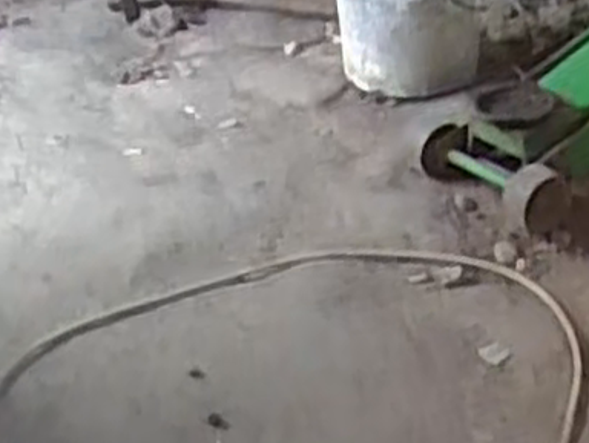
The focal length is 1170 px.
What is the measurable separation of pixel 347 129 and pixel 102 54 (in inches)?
22.92

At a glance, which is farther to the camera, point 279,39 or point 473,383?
point 279,39

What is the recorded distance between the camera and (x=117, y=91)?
6.383 ft

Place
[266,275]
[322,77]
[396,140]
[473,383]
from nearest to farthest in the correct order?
[473,383] < [266,275] < [396,140] < [322,77]

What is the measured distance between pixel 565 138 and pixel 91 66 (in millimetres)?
909

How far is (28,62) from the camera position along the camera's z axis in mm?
2122

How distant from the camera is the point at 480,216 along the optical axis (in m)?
1.540

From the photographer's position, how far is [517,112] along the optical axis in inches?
63.12

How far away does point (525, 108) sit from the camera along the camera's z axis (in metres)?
1.605

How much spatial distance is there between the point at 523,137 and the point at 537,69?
0.367 ft

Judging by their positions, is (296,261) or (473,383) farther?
(296,261)

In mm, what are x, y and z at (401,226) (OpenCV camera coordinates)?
(142, 6, 1554)

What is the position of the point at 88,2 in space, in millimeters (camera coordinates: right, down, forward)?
(-405, -431, 2310)

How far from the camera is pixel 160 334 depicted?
139.7 cm

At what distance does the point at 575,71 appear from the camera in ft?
5.335

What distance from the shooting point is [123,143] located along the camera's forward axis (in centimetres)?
183.4

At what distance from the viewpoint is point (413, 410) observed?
1294 millimetres

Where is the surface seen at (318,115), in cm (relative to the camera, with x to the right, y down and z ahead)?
(3.8, -16.9, 186.8)

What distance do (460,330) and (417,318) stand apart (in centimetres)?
5.9

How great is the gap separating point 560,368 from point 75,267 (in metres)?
0.624

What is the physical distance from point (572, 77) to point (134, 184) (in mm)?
649

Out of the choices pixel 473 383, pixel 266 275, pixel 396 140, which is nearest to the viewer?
pixel 473 383

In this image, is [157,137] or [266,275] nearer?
[266,275]
